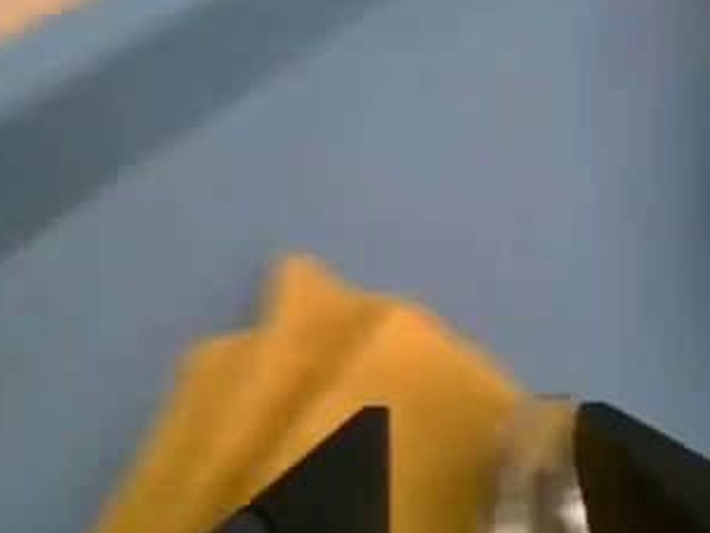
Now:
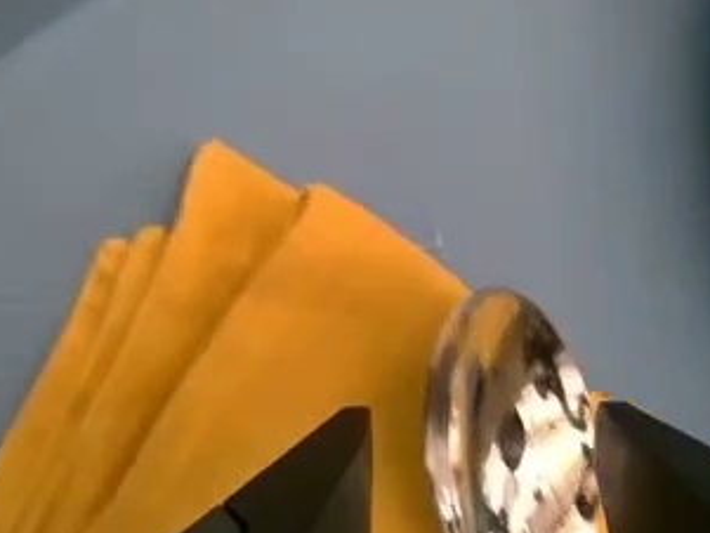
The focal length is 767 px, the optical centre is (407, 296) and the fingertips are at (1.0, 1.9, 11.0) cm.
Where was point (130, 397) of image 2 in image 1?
[208, 485]
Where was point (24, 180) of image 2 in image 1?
[127, 284]
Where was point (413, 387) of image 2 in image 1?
[471, 487]
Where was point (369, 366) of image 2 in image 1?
[429, 464]
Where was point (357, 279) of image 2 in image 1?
[421, 381]
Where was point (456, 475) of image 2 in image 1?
out of view
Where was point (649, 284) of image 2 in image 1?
[702, 396]
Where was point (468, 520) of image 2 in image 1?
out of view
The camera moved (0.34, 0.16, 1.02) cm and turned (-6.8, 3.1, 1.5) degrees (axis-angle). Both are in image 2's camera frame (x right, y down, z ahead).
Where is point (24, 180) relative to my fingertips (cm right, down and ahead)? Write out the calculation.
Same point in image 1: (127, 284)
Lens distortion: small
With the camera's turn undone = (127, 284) rotated by (6.8, -3.1, -1.5) degrees = (75, 199)
Shift in x = 75 - 24 = 51 px
Pixels from centre = 75 - 407 = -332 px
Depth = (focal length · move right - pixels from centre · move ahead) / shift = (767 · 0.34 - (-332) · 1.02) / 51 = (260.78 - (-338.64)) / 51 = 599.42 / 51 = 11.8 cm
Right of the camera = (x - centre x) · depth / focal length = (24 - 407) · 11.8 / 767 = -5.9 cm
Down from the camera = (y - centre y) · depth / focal length = (180 - 296) · 11.8 / 767 = -1.8 cm
Offset = (right, down, depth) - fingertips = (-5.9, -1.8, 11.8) - (1.0, 1.9, 11.0) = (-6.9, -3.7, 0.8) cm
Would the fingertips close on that exact spot? no
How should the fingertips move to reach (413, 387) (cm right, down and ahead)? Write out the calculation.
Same point in image 1: (471, 487)
Lens distortion: small
With the camera's turn undone = (471, 487) rotated by (6.8, -3.1, -1.5) degrees = (432, 391)
Shift in x = 432 - 413 = 19 px
Pixels from centre = 432 - 407 = 25 px
Depth = (focal length · move right - pixels from centre · move ahead) / shift = (767 · 0.34 - 25 · 1.02) / 19 = (260.78 - 25.5) / 19 = 235.28 / 19 = 12.4 cm
Right of the camera = (x - centre x) · depth / focal length = (413 - 407) · 12.4 / 767 = 0.1 cm
Down from the camera = (y - centre y) · depth / focal length = (387 - 296) · 12.4 / 767 = 1.5 cm
Offset = (right, down, depth) - fingertips = (0.1, 1.5, 12.4) - (1.0, 1.9, 11.0) = (-0.9, -0.4, 1.4) cm
Would the fingertips close on that exact spot? maybe
